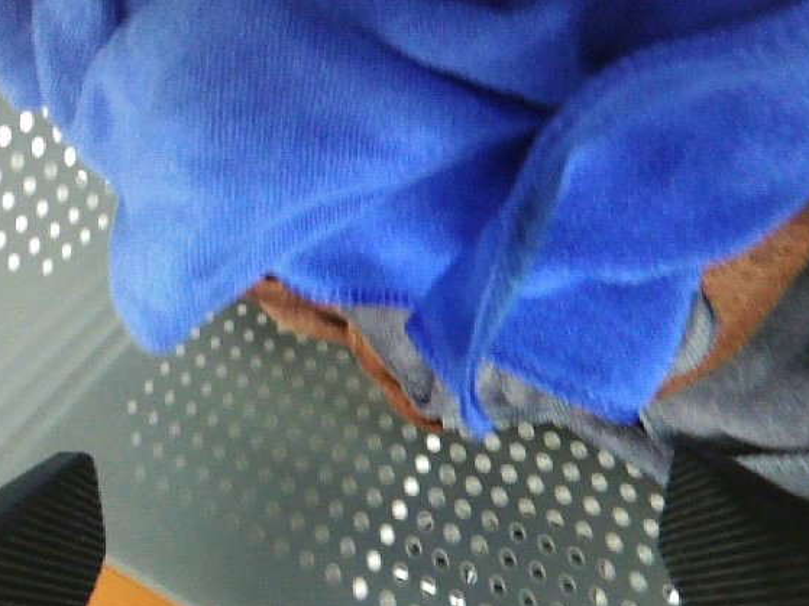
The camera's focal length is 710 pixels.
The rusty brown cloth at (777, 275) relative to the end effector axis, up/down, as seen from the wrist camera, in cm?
Up by 1.7 cm
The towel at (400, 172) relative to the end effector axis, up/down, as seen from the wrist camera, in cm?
Up by 4.6 cm
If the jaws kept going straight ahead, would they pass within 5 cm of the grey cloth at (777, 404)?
No
